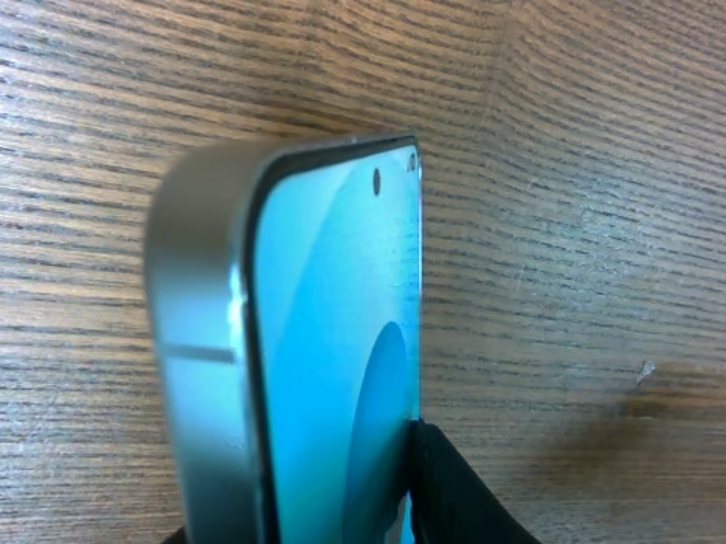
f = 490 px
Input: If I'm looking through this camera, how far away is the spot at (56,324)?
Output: 9 centimeters
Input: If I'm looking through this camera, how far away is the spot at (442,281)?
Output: 11 centimeters
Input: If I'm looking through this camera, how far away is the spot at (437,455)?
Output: 8 centimeters
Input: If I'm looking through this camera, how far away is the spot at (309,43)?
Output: 9 centimeters
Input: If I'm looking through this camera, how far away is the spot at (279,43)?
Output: 9 centimeters
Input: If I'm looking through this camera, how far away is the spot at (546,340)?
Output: 12 centimeters
